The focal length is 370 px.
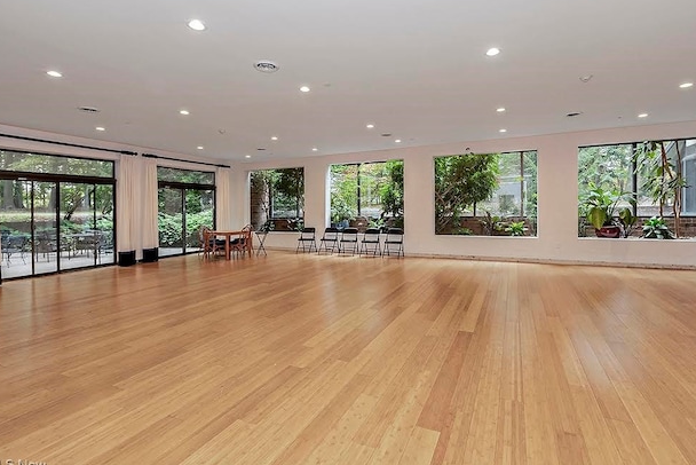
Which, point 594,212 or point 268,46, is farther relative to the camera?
point 594,212

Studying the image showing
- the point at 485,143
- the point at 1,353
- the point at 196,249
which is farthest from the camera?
the point at 196,249

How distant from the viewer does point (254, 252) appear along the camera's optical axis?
10935mm

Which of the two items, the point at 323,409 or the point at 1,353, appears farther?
the point at 1,353

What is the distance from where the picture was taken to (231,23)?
3.32 m

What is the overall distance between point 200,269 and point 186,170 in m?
4.03

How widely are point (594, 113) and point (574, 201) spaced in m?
2.25

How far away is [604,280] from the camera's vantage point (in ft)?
20.7

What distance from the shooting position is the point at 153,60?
4.07 m

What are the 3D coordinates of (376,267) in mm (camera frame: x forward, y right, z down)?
(7963, 604, 755)

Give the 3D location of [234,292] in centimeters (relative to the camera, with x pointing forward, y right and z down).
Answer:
(545, -168, 89)

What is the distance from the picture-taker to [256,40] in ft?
12.0

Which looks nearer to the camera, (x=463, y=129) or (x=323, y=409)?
(x=323, y=409)

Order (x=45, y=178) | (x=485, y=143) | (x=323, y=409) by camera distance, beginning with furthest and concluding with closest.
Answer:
1. (x=485, y=143)
2. (x=45, y=178)
3. (x=323, y=409)

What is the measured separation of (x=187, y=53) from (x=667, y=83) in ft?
19.9

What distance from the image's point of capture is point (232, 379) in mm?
2597

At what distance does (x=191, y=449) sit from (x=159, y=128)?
6.88 meters

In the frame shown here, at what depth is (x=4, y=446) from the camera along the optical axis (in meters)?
1.86

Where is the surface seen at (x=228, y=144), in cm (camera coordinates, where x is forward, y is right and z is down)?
(900, -291, -213)

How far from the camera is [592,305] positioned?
4.61 m

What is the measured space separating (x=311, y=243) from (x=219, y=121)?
5.23m

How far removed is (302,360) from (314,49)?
10.0ft

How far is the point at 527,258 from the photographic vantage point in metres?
8.62
